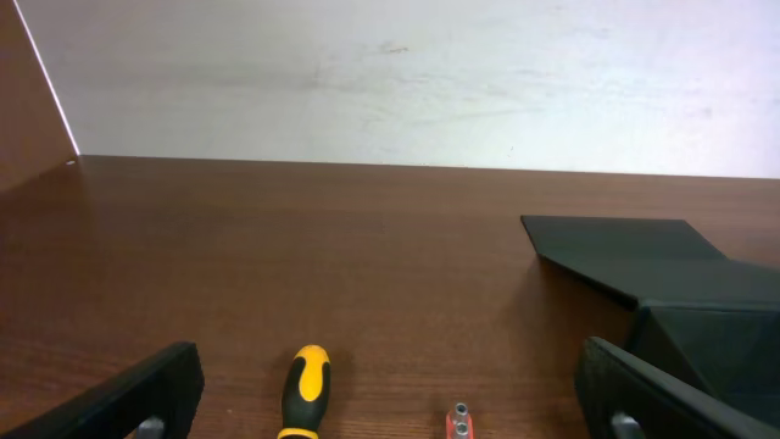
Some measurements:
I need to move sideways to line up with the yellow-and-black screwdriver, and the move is fifty-two millimetres left.
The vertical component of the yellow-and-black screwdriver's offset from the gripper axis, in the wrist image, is one hundred thirty millimetres down.
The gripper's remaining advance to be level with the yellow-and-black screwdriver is one hundred seven millimetres.
